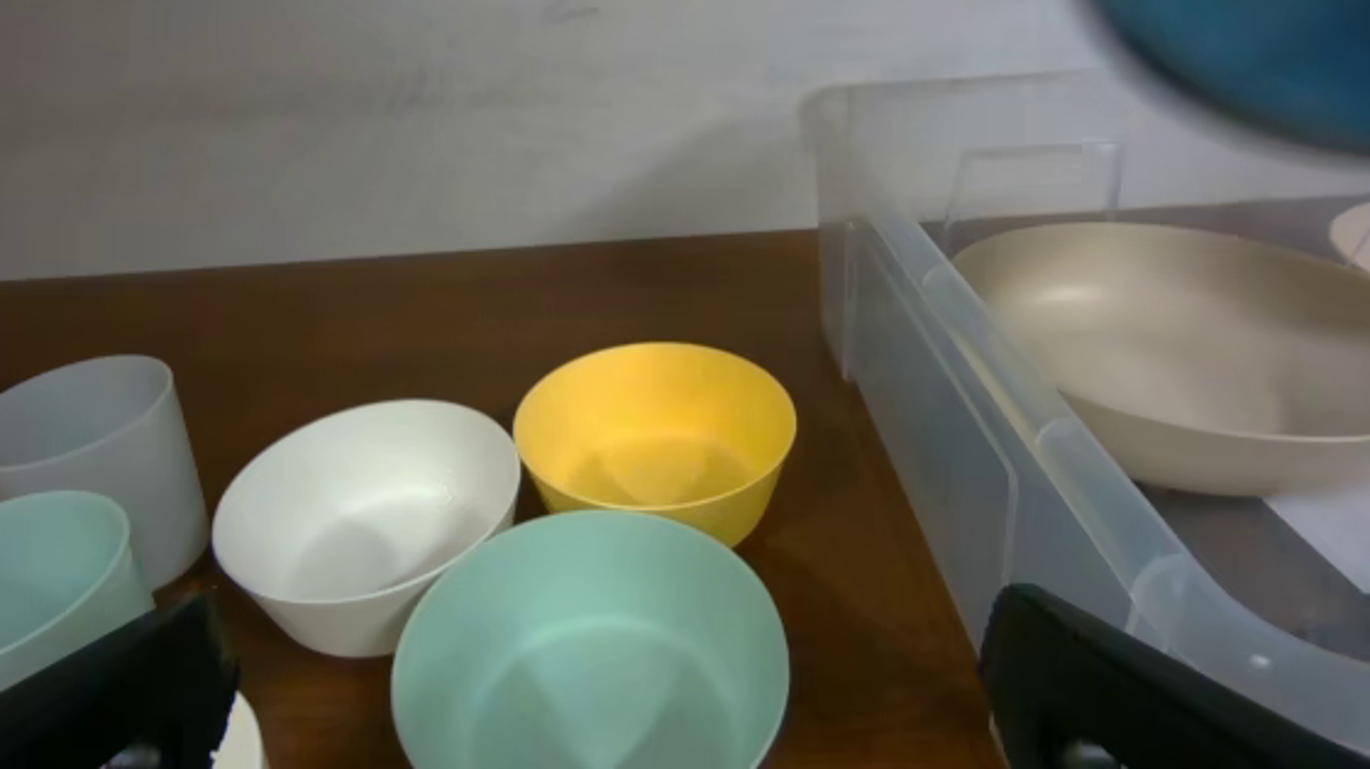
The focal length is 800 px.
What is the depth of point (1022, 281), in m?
0.45
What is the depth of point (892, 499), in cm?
35.2
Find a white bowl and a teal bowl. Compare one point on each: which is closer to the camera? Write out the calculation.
White bowl: at (377, 494), depth ~ 36.5 cm
Teal bowl: at (589, 677), depth ~ 28.0 cm
Comparison: 28.0 < 36.5
Closer to the camera: teal bowl
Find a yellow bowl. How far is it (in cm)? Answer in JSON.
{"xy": [658, 423], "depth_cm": 39.8}
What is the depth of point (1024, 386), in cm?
20.0
